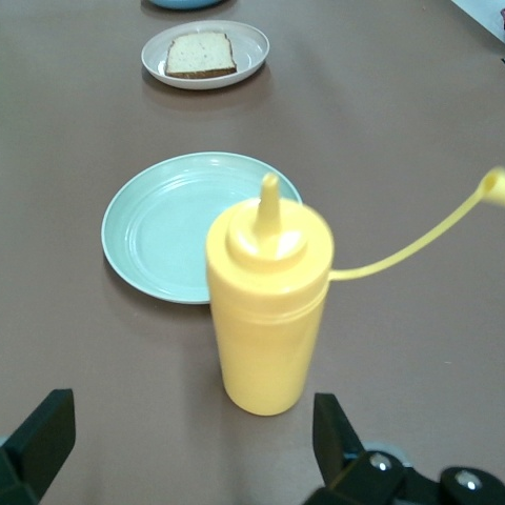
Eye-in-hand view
- lateral move to align with the smooth yellow squeeze bottle at (269,244) (inches; use signs: + is right): +1.2
- Up or down in image to aim the fingers at the smooth yellow squeeze bottle at (269,244): up
- fingers to the smooth yellow squeeze bottle at (269,244) forward along the gripper's axis (inches): 0.9
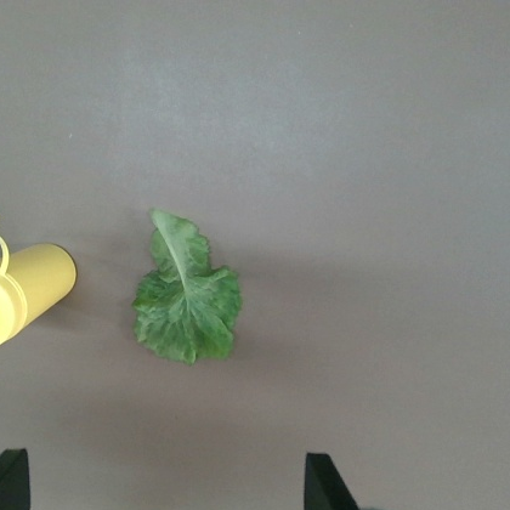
- fingers to the leaf forward along the gripper's axis (inches): 13.4
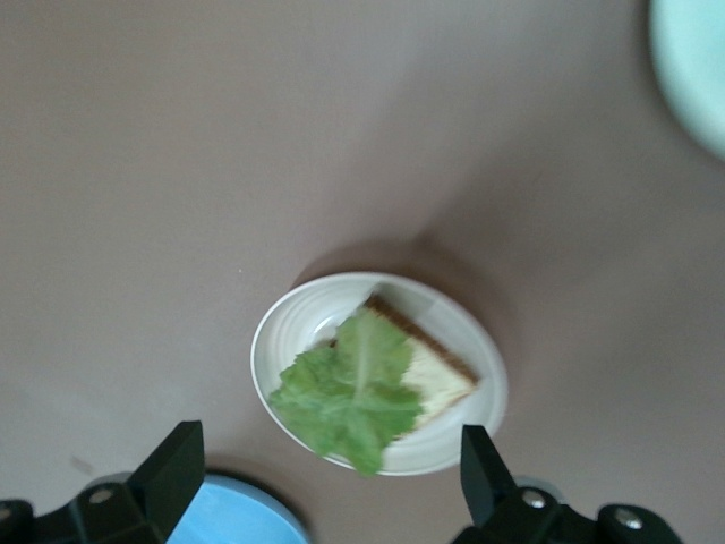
- fingers to the plate at (306,317) forward along the gripper's axis (inches): 7.2
